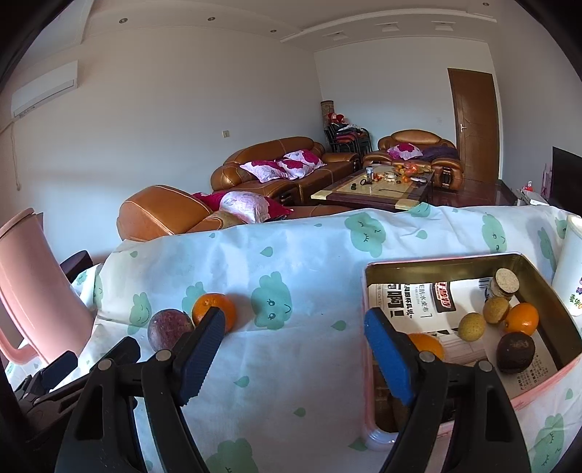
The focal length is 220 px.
Pixel x=258, y=107 has a depth from the camera of 9.0 feet.
Looking through the camera, pixel x=272, y=164 is about 7.7 feet away.
Relative to the camera, pixel x=220, y=152 sits at a depth of 8.1 feet.
The estimated depth of pixel x=415, y=322 from the camera is 0.6 feet.
The camera is separated from pixel x=106, y=179 by 4.9 feet.
Of pixel x=213, y=178 and pixel x=196, y=279, the more distant from the viewpoint is pixel x=213, y=178.
Taking depth into account, pixel x=196, y=279 and pixel x=258, y=107 are 10.9 feet apart.
